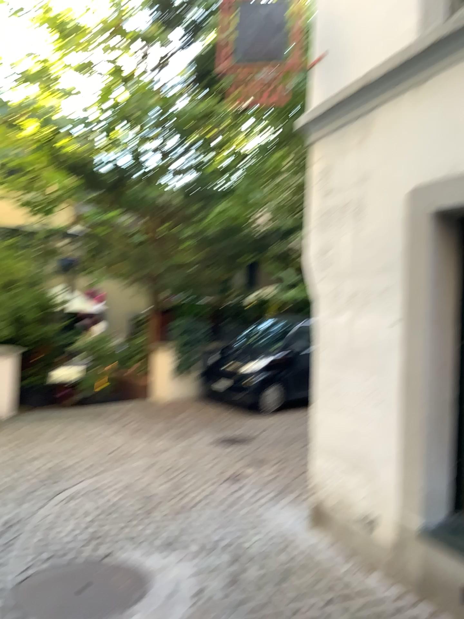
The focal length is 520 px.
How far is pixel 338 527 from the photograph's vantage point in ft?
11.1

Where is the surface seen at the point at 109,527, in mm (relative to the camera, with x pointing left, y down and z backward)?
(835, 1532, -3529)

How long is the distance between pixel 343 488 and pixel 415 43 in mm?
2647

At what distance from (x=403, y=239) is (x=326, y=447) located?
5.03 feet

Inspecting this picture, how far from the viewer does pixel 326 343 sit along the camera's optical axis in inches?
140

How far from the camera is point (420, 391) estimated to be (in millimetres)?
2688

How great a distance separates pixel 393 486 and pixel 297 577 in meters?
0.72

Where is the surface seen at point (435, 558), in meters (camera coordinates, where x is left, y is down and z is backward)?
(-1.01, 1.27, -2.56)

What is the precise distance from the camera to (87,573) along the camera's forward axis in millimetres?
2898

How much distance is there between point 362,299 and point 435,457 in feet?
3.34

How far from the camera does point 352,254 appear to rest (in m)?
3.33

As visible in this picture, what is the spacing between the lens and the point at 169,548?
3.19 meters

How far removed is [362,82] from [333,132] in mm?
446

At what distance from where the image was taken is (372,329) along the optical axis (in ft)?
10.2

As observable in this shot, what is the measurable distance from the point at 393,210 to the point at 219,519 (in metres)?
2.39

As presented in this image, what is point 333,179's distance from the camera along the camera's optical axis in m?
3.57

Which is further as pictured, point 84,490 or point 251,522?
point 84,490

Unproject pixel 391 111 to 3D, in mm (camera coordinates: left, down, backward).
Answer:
(-938, -1119, -3021)

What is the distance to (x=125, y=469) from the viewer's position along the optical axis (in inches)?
189
